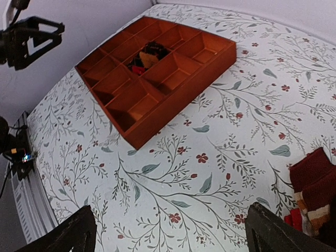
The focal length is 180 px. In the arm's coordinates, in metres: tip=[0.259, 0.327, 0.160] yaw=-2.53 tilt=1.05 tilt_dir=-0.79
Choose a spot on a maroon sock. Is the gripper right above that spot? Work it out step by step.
Maroon sock: at (315, 184)
Going straight down, the gripper lands at: (204, 222)
Offset right in the image ≈ 0.152 m
Offset up in the image ≈ 0.017 m
Image right, in the arm's axes = (cos(yaw), sin(yaw)) = (cos(-2.53), sin(-2.53)) = (-0.819, -0.574)
Image up, in the arm's axes = (-sin(yaw), cos(yaw)) = (0.574, -0.819)
Move = offset right × image right + offset up × image up = 0.152 × (-0.819, -0.574) + 0.017 × (0.574, -0.819) = (-0.115, -0.101) m
Goal = tip + move = (0.259, 0.327) + (-0.115, -0.101) = (0.144, 0.226) m
Distance to move = √((-0.115)² + (-0.101)²) = 0.153 m
Lined up (within 0.02 m)? 0.153 ≥ 0.02, so no
